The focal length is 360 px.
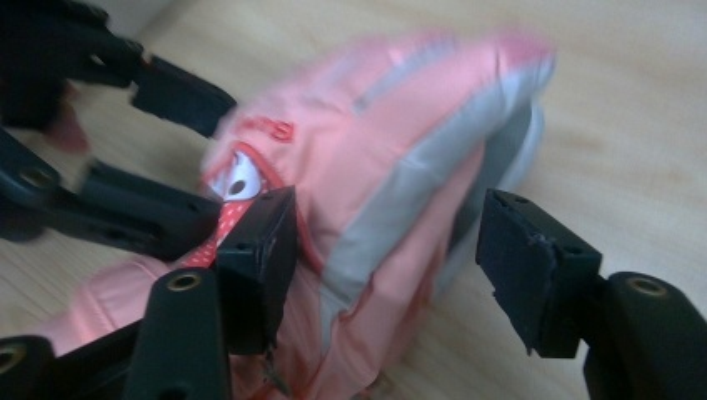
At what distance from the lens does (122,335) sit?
6.4 cm

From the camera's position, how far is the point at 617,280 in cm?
6.5

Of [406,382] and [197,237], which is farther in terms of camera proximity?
[406,382]

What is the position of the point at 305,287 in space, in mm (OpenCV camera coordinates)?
(-12, 23, 95)

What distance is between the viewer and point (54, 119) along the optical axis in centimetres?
13.8

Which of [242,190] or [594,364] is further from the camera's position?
[242,190]

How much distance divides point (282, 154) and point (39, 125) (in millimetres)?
101

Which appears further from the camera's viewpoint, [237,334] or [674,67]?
[674,67]

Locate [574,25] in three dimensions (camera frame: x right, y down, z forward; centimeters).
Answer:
(12.7, -10.0, 20.7)

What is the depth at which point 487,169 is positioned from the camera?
5.53 inches

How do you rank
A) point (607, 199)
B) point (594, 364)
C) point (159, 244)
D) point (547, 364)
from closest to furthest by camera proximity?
point (594, 364), point (159, 244), point (547, 364), point (607, 199)

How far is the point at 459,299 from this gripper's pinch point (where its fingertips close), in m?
0.065

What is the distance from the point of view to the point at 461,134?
0.093 meters

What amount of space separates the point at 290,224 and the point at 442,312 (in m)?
0.091

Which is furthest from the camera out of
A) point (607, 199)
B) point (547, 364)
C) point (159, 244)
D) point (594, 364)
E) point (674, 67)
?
point (674, 67)

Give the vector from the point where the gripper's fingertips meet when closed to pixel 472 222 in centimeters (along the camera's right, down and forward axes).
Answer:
(3.9, 0.3, 3.3)

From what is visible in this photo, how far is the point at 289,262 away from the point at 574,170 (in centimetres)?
14.9

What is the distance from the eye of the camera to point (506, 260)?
0.087m

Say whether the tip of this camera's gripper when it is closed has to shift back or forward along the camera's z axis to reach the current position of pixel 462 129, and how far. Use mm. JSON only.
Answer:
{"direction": "back", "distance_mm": 20}

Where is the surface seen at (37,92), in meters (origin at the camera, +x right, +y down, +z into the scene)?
(-0.113, -0.039, 0.129)

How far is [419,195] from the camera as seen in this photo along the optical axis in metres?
0.092

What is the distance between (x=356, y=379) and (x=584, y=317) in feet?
0.187

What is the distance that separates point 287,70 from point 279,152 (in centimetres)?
12.9

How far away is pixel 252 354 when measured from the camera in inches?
2.86

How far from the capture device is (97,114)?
22.9 cm

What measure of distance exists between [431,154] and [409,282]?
0.033 metres

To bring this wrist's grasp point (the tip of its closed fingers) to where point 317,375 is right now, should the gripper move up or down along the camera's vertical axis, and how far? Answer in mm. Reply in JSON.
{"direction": "down", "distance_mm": 39}
